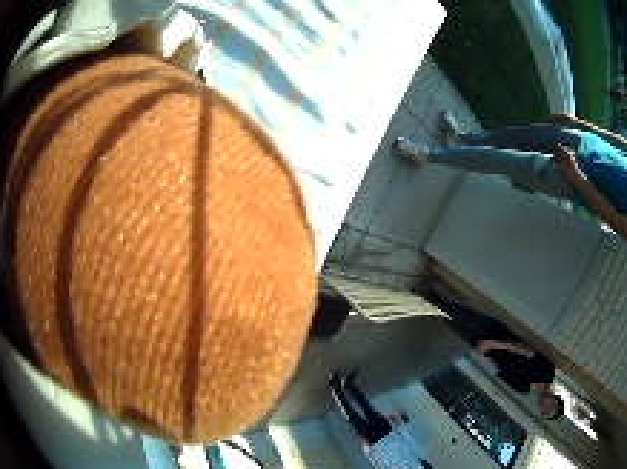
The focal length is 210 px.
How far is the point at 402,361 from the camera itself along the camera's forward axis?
8.487ft

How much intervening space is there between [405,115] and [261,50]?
3.654 feet

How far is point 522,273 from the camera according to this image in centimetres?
91.7

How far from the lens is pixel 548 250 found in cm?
78.7

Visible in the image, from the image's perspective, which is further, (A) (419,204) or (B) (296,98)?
(A) (419,204)

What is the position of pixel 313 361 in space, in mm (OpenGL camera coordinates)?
(-44, -1128, -1789)

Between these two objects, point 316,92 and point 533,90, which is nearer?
point 316,92

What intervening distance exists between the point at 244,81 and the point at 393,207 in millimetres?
1253

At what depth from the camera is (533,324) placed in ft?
2.540

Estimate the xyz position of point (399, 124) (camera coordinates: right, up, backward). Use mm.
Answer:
(464, 632, -1064)

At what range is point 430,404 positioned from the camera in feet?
9.843

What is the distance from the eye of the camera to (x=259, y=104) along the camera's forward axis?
0.809ft

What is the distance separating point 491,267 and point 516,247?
22.4cm

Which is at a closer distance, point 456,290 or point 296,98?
point 296,98

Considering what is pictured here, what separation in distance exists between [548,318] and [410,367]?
2.692 m

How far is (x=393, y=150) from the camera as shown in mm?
1130

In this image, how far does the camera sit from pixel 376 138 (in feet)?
1.049

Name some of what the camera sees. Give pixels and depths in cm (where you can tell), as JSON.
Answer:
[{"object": "white table", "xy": [347, 52], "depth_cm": 24.3}, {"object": "person", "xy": [591, 181]}, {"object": "orange plush basketball toy", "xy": [153, 238]}]
